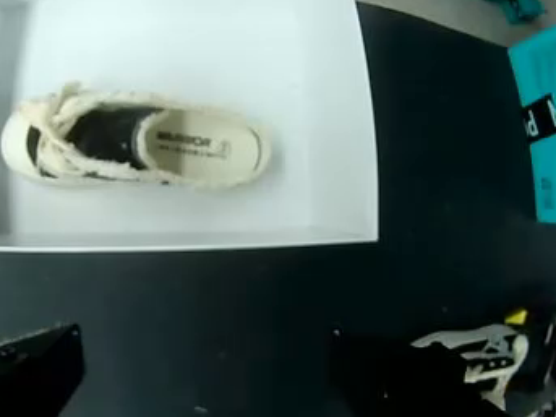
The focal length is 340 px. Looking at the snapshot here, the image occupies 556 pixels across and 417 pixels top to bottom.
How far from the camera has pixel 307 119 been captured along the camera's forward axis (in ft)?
1.184

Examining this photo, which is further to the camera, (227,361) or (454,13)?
(454,13)

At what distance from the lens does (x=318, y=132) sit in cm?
33.3

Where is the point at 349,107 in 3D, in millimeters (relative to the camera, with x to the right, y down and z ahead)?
(58, -77, 257)

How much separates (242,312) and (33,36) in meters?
0.403

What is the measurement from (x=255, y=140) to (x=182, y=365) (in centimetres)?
24.5

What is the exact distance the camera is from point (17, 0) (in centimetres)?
27.3

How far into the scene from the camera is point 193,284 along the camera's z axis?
0.333 metres

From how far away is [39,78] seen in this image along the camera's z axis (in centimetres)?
29.4

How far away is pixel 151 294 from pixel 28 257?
0.144 metres

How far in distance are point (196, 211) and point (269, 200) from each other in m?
0.075

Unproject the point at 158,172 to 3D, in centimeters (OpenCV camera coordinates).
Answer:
(-8.9, -2.7, 24.4)

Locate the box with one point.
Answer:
[145, 239]

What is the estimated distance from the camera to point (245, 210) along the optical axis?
346mm

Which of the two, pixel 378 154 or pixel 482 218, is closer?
pixel 378 154

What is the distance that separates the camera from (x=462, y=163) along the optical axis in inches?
16.21

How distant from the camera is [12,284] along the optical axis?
286 mm
